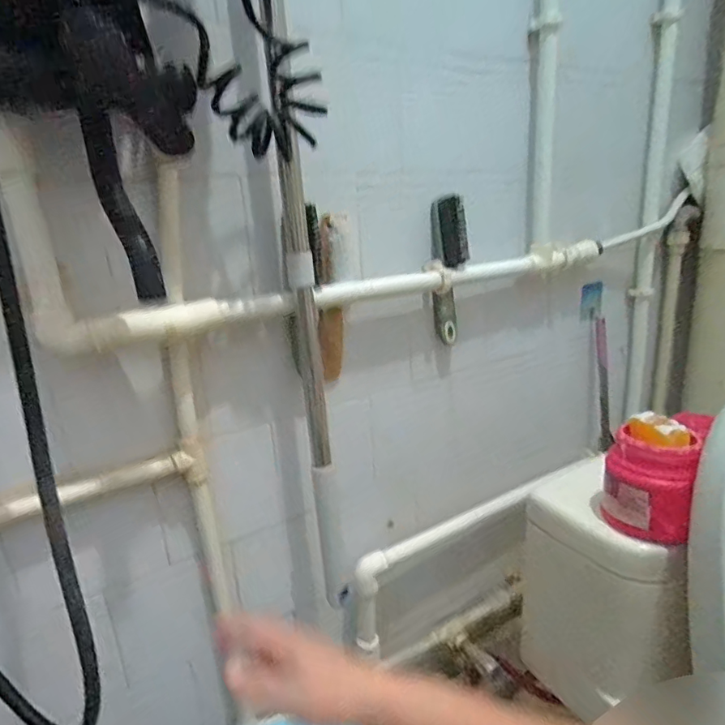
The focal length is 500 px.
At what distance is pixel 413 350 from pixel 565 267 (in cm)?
31.1

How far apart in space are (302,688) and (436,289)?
1.666 ft

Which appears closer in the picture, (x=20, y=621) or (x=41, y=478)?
(x=41, y=478)

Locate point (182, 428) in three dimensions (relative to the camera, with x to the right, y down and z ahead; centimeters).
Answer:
(-20.4, 7.5, 56.6)

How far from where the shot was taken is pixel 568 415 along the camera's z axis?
1.001 m

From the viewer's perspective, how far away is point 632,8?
94.0 cm

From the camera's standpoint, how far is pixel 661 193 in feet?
2.980

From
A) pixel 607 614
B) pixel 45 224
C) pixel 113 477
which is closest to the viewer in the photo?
pixel 45 224

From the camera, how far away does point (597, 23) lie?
40.99 inches

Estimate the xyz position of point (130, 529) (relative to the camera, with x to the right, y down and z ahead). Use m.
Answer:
(-0.272, 0.195, 0.584)

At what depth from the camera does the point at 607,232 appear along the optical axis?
99.1cm

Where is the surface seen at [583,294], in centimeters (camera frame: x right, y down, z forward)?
(41.6, -12.8, 93.8)

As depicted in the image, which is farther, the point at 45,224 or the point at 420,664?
the point at 420,664

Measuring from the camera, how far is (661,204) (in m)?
0.921

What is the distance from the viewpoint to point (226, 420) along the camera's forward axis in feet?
2.044

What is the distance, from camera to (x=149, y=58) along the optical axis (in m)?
0.430

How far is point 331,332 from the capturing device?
65.8 cm

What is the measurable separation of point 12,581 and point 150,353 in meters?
0.281

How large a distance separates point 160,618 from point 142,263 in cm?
45.8

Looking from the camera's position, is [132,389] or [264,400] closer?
[132,389]

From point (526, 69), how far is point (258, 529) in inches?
30.00

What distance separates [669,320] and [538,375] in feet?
1.238

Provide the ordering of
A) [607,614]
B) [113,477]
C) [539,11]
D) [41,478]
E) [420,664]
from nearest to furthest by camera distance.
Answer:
[41,478] < [113,477] < [607,614] < [539,11] < [420,664]
